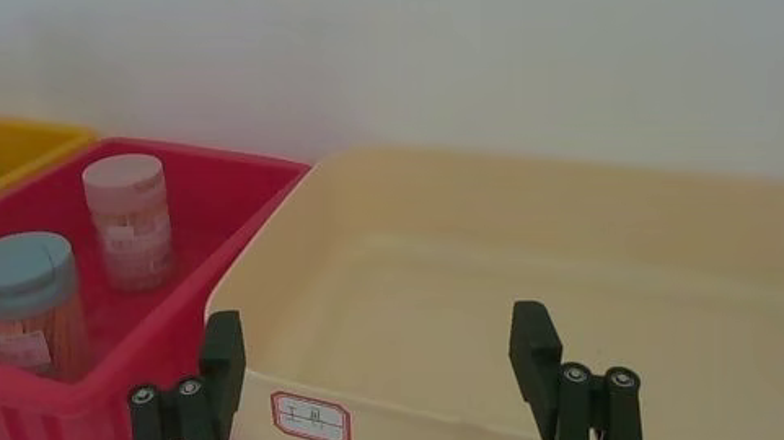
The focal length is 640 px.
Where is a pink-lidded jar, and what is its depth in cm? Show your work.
Location: (126, 189)
Edges: (118, 155), (145, 289)
Apparent span = √((145 − 118)² + (289 − 155)²) = 137 px
Actual span ≈ 9.1 cm
Distance from the camera = focal length × actual span ÷ apparent span = 640 × 9.1 ÷ 137 = 42.5 cm
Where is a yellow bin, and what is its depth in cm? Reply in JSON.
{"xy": [10, 149], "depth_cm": 53.5}
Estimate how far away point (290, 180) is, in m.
0.45
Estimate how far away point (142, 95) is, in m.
0.51
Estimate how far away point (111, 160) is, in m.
0.42
